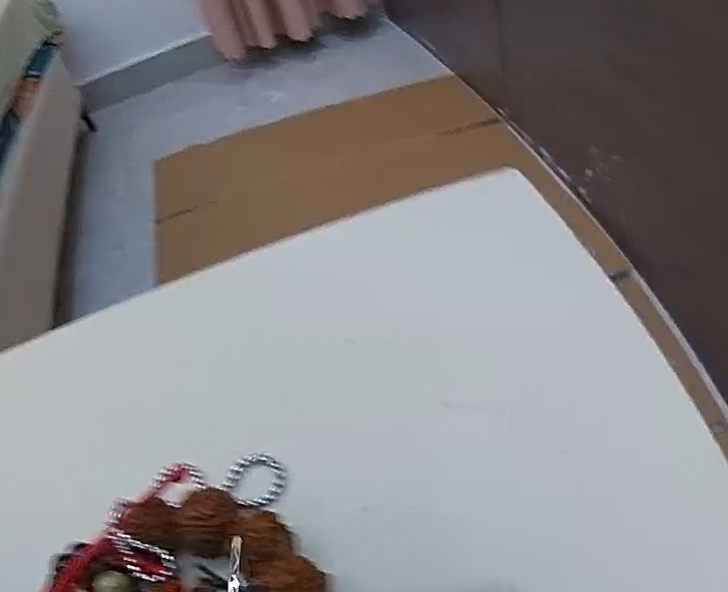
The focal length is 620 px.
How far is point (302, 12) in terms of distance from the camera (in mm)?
1448

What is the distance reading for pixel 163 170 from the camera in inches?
49.19

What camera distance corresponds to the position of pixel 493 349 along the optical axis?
0.197m

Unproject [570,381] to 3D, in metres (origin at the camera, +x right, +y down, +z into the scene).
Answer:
(0.064, 0.023, 0.184)

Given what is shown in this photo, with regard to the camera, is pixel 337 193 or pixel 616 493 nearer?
pixel 616 493

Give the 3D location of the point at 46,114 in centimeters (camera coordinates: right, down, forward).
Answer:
(-59.6, -39.4, 108.7)

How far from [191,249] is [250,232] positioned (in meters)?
0.105

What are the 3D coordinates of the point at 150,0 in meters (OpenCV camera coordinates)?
(-0.500, -0.817, 1.453)

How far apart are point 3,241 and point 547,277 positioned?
29.15 inches

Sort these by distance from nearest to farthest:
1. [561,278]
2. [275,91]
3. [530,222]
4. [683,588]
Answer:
[683,588]
[561,278]
[530,222]
[275,91]

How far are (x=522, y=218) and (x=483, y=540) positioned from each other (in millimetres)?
130

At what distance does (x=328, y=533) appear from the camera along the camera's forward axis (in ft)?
0.533

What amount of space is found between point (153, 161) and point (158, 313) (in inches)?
45.33

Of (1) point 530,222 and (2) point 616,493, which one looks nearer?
(2) point 616,493

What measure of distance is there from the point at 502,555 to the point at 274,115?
4.190 feet

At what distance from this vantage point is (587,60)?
770 mm

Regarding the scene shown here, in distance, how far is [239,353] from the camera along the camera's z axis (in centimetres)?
21.6

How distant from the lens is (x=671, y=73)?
604mm

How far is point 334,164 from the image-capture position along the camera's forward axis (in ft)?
3.697

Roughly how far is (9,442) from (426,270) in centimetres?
17.3

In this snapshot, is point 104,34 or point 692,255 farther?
point 104,34

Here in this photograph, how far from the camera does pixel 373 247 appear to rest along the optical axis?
24.1 cm

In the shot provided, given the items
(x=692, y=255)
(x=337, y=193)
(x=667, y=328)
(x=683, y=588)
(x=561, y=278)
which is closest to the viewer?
(x=683, y=588)
